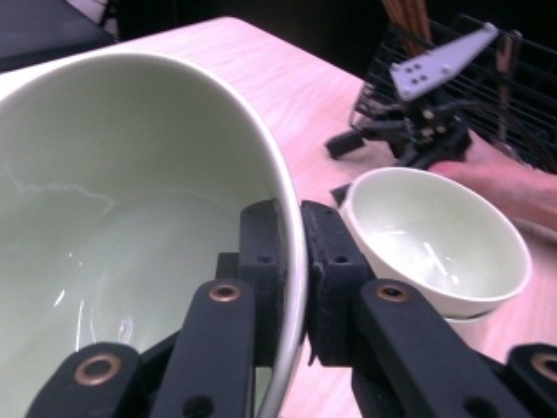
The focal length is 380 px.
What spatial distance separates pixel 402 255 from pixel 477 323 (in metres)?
0.087

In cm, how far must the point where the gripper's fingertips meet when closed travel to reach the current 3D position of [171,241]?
7.7

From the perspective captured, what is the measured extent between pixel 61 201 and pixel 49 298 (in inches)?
1.70

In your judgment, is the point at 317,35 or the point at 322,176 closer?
the point at 322,176

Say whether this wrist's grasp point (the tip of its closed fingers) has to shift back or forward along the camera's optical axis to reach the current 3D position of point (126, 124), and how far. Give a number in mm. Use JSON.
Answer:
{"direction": "forward", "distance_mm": 42}

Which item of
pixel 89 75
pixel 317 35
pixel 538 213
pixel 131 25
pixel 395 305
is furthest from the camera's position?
pixel 131 25

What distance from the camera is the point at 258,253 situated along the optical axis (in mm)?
83

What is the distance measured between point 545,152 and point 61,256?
46.1cm

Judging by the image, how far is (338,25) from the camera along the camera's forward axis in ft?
3.648

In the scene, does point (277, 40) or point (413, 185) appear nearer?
point (413, 185)

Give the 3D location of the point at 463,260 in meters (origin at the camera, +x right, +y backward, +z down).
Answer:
(0.144, -0.304, 0.040)

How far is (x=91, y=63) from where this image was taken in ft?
0.423

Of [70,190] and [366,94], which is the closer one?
[70,190]

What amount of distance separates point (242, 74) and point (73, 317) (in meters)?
0.435

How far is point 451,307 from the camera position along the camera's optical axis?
0.738ft

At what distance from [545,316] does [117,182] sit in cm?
37.9

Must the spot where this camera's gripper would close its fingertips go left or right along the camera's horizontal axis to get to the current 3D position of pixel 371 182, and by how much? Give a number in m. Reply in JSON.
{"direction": "right", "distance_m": 0.068}

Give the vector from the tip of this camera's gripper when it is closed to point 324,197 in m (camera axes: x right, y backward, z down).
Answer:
(0.044, -0.271, -0.019)

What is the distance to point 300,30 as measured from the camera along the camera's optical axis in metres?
1.200

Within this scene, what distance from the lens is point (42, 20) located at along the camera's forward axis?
94.3 cm

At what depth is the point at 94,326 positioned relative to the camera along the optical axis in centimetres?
16.1

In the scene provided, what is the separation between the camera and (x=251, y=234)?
0.292 feet

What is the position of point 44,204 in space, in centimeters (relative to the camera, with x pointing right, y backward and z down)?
(-10.2, -15.7, -0.2)

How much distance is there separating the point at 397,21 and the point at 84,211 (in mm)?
364

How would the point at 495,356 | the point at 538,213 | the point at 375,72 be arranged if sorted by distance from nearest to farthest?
the point at 495,356
the point at 538,213
the point at 375,72

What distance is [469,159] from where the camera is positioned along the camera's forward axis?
358 millimetres

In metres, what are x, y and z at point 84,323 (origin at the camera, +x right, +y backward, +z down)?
(-0.086, -0.160, 0.050)
